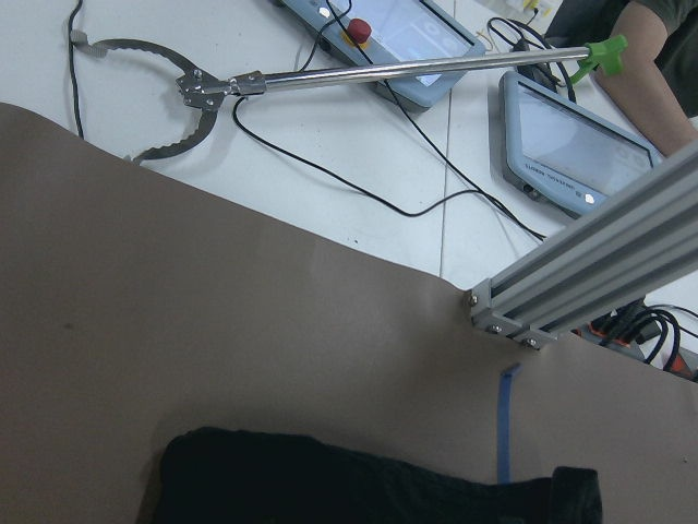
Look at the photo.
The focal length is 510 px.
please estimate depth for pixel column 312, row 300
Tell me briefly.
The camera sees pixel column 312, row 300 at a depth of 13.0 inches.
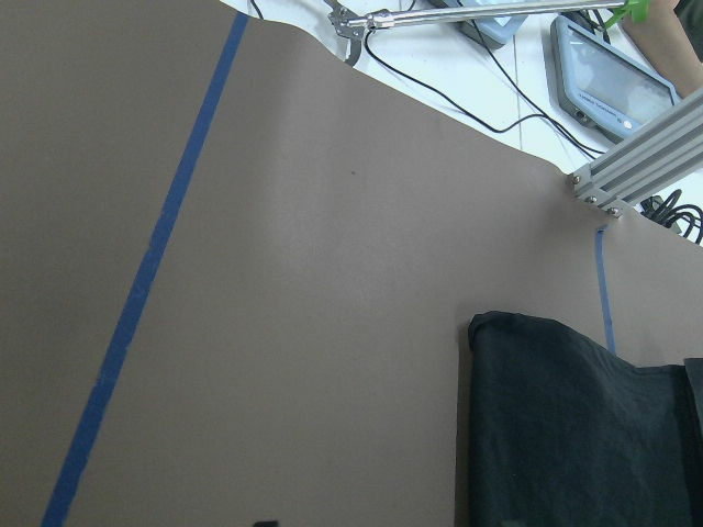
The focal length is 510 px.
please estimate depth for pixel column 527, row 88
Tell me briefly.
The camera sees pixel column 527, row 88 at a depth of 31.2 inches.
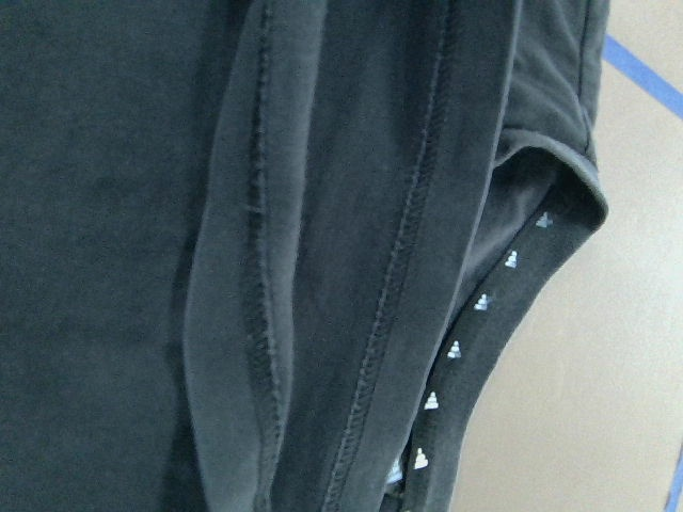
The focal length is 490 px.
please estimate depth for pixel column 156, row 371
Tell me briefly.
The camera sees pixel column 156, row 371 at a depth of 5.3 inches.
